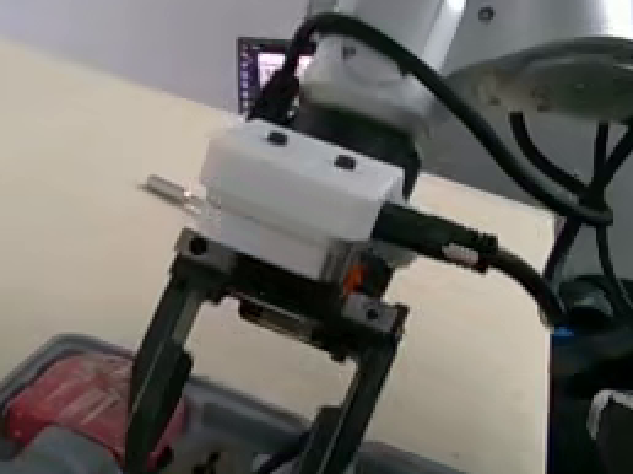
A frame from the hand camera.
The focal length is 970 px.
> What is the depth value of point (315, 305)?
29.1 centimetres
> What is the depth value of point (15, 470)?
31.0 centimetres
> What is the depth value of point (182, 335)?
30.5 centimetres
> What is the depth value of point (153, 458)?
32.1 centimetres
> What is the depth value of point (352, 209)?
24.5 centimetres
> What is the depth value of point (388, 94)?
29.9 centimetres
